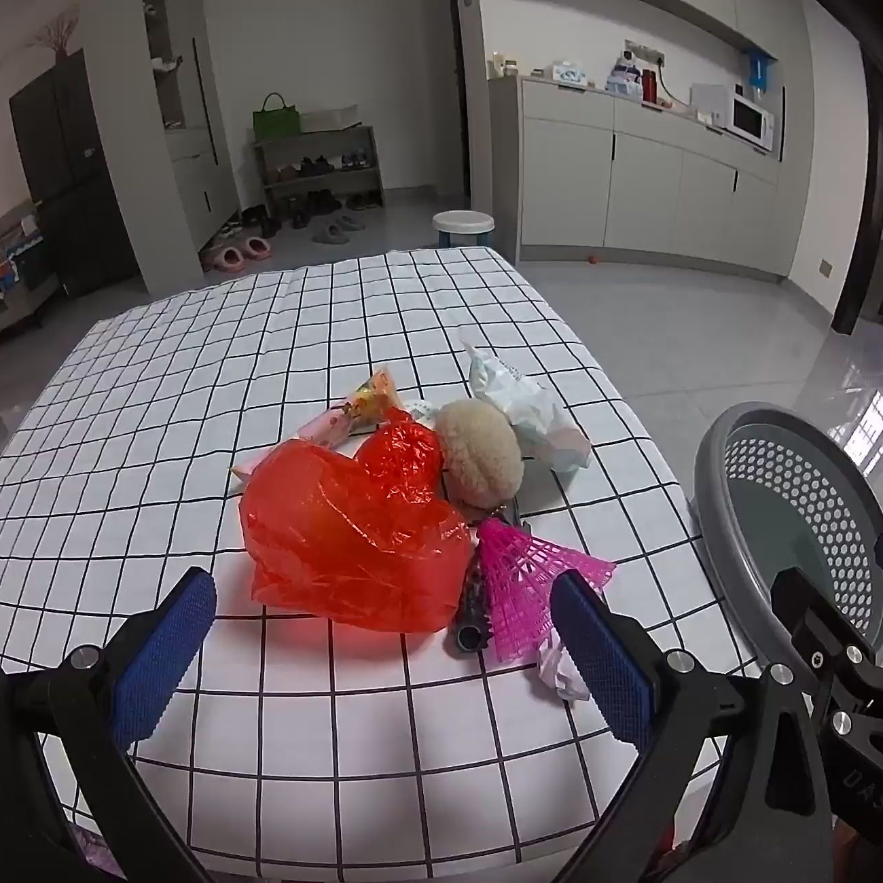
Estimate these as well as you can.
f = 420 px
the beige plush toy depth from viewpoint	21 cm.
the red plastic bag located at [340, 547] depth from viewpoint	14 cm.
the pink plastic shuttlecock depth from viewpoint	19 cm.
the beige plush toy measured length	6 cm.
